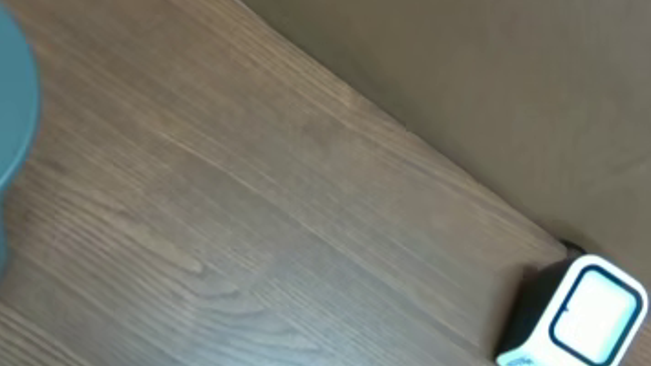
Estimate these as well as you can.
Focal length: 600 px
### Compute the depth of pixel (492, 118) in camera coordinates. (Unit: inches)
That's 23.5 in.

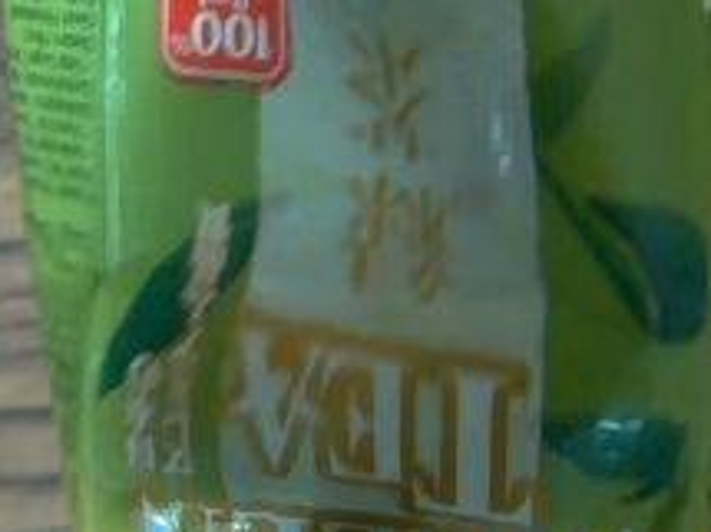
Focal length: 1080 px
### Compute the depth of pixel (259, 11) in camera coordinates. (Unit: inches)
That's 3.3 in.

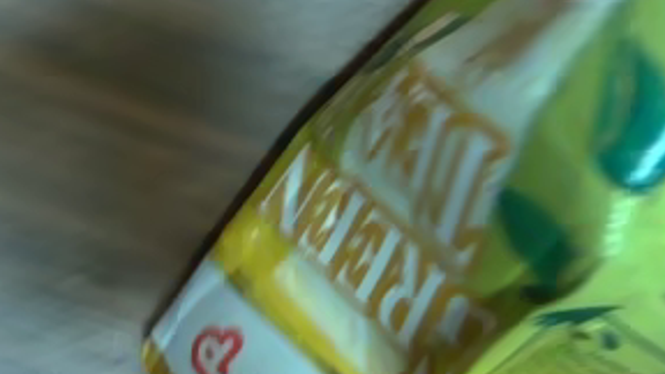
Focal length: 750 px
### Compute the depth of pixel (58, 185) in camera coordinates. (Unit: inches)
That's 4.5 in.

